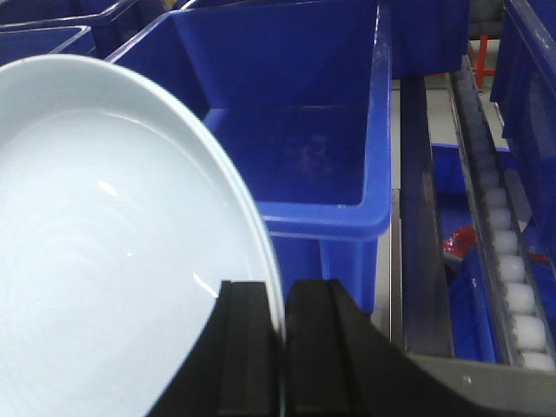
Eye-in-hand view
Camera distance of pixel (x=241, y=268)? roughly 0.134 m
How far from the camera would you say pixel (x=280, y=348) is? roughly 0.093 m
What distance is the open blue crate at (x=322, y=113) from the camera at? roughly 0.697 m
